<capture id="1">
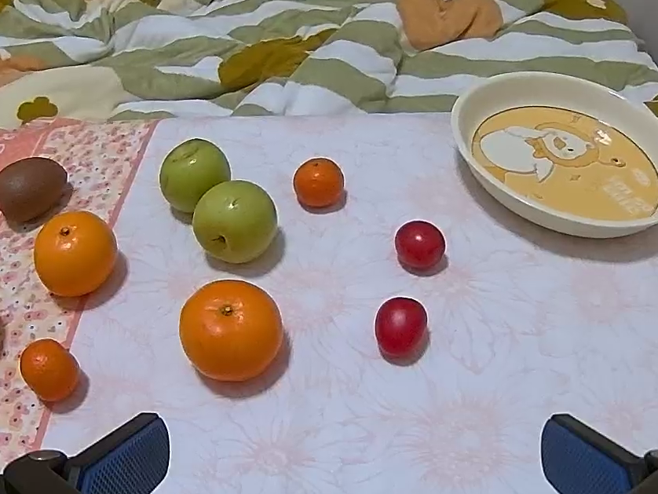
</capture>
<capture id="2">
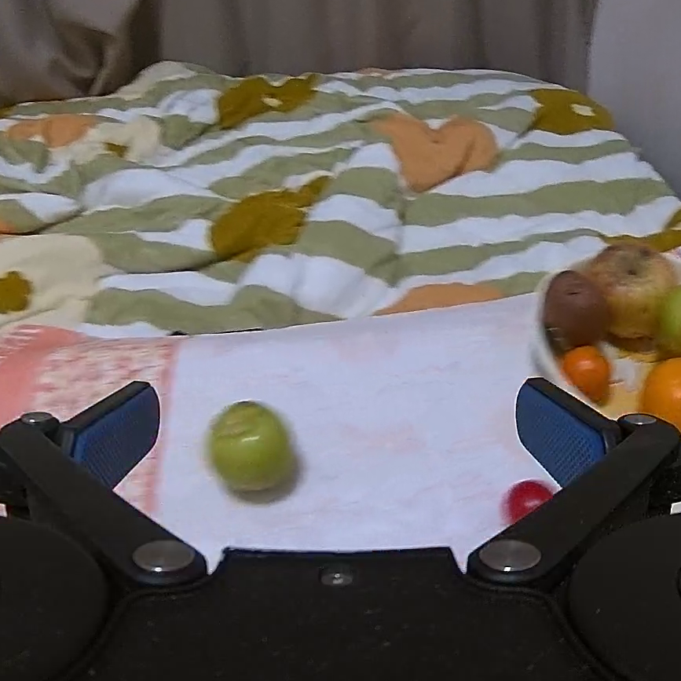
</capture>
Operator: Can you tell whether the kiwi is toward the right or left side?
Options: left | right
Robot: right
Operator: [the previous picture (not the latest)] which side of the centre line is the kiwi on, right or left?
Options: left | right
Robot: left
